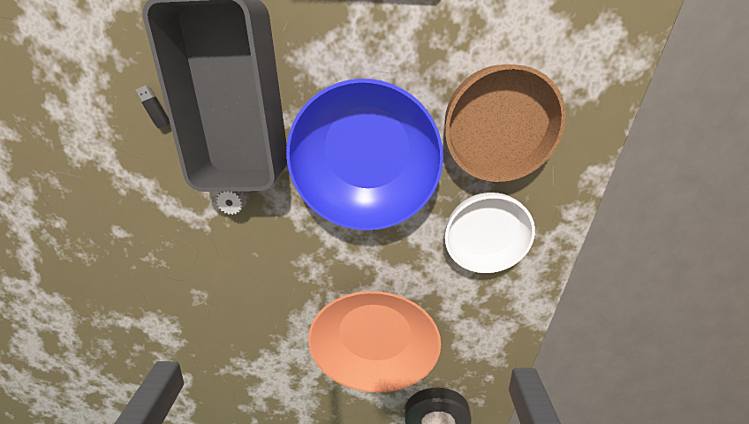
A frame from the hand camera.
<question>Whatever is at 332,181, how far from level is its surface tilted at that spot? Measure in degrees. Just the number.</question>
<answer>31</answer>
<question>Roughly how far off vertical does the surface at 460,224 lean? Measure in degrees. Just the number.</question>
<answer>90</answer>
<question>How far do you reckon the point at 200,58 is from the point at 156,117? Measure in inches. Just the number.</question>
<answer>2.9</answer>
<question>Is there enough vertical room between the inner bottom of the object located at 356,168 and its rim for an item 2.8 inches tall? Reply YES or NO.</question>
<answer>NO</answer>
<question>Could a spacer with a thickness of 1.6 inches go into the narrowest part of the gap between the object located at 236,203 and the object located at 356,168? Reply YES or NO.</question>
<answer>YES</answer>
